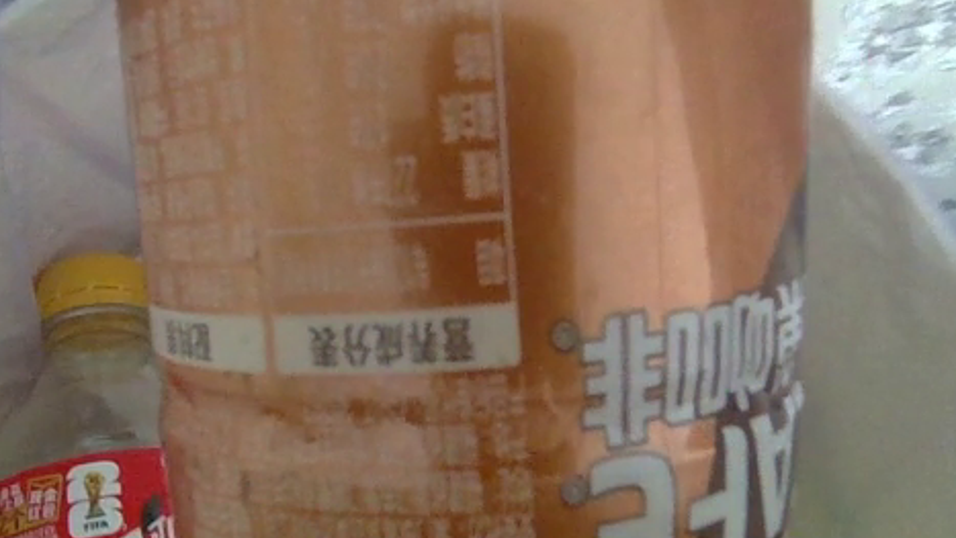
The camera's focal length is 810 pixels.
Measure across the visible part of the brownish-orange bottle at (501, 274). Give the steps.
Actual size ≈ 4.5 cm
Edges: (152, 274), (801, 274)
Size in the image = 801 - 152 = 649 px
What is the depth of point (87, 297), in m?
0.204
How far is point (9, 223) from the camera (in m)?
0.170
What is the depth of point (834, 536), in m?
0.232
